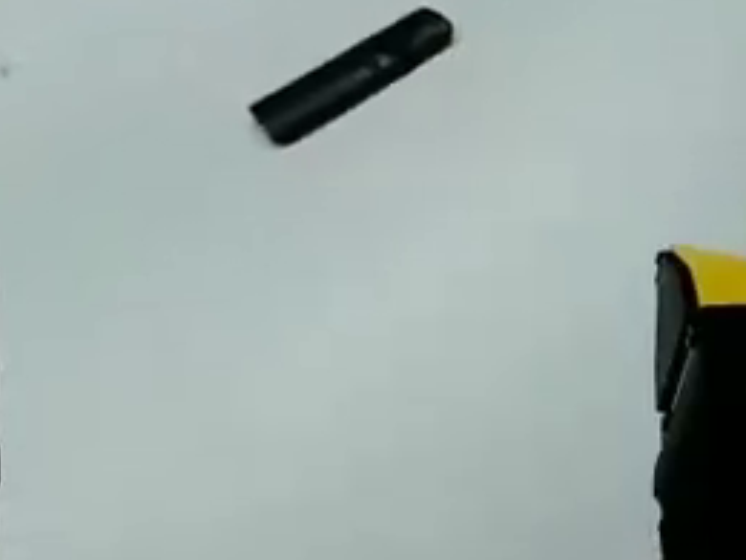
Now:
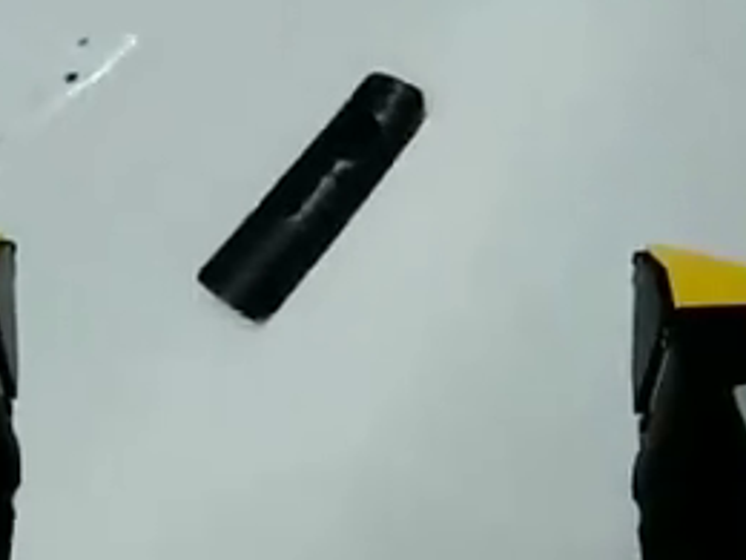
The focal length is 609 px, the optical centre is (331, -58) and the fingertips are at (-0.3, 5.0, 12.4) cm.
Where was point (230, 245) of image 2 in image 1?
[280, 94]
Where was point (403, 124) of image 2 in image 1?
[434, 44]
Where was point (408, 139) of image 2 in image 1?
[435, 54]
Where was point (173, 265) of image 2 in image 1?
[226, 100]
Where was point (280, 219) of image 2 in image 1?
[322, 83]
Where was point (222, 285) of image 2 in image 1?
[266, 118]
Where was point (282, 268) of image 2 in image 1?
[315, 116]
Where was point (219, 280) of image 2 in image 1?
[265, 114]
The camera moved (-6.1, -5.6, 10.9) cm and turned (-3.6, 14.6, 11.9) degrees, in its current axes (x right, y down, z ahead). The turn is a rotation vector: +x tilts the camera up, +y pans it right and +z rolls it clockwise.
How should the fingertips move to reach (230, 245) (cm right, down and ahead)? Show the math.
Same point in image 1: (280, 94)
Lens distortion: too large to triangulate
Depth ≈ 26.1 cm
Right of the camera ≈ -4.8 cm
Down from the camera ≈ 14.4 cm
From the fingertips = (right, down, depth) − fingertips = (-4.8, 14.4, 26.1) − (-0.3, 5.0, 12.4) = (-4.5, 9.4, 13.7) cm
Between the fingers? no
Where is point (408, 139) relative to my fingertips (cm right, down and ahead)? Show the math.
Same point in image 1: (435, 54)
Lens distortion: small
Corrected for the turn = (435, 54) rotated by (3.6, -14.6, -11.9) degrees = (296, 6)
Parallax in y = 6 − 139 = -133 px
Pixels from centre = 6 − (-58) = 64 px
Depth = (focal length × move down − pixels from centre × move ahead) ÷ parallax = (609 × (-5.6) − 64 × 10.9) ÷ (-133) = (-3410.4 − 697.6) ÷ (-133) = -4108 ÷ (-133) = 30.9 cm
Right of the camera ≈ 4.1 cm
Down from the camera ≈ 10.4 cm
From the fingertips = (right, down, depth) − fingertips = (4.1, 10.4, 30.9) − (-0.3, 5.0, 12.4) = (4.4, 5.4, 18.5) cm
Between the fingers? no
